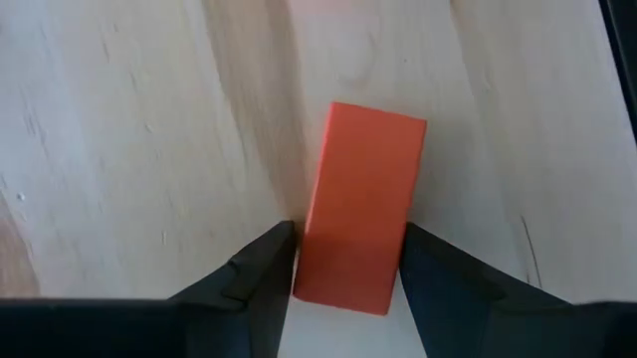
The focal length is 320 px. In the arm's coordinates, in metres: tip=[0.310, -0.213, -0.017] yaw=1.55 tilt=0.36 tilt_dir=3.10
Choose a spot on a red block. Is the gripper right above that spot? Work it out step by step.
Red block: at (364, 200)
Spot straight below the gripper: (350, 237)
Gap right in the picture ≈ 0.003 m
Gap up in the picture ≈ 0.014 m
Picture right, in the arm's axes = (cos(yaw), sin(yaw)) = (cos(1.55), sin(1.55)) = (0.021, 1.000)
Picture up, in the arm's axes = (-sin(yaw), cos(yaw)) = (-1.000, 0.021)
Move = gap right * picture right + gap up * picture up = 0.003 * (0.021, 1.000) + 0.014 * (-1.000, 0.021) = (-0.014, 0.003) m
Target = tip + move = (0.310, -0.213) + (-0.014, 0.003) = (0.296, -0.210) m
Length of the move = sqrt((-0.014)^2 + 0.003^2) = 0.014 m
Lined up (within 0.02 m)? 0.014 < 0.02, so yes
